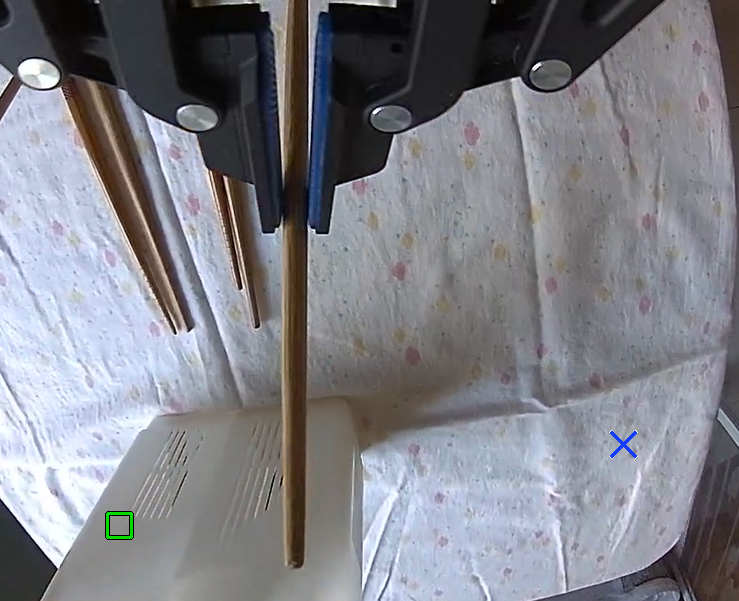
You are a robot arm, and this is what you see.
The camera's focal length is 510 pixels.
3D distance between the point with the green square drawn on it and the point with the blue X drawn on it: 32 centimeters
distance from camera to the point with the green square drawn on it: 20 centimeters
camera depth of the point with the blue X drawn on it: 31 centimeters
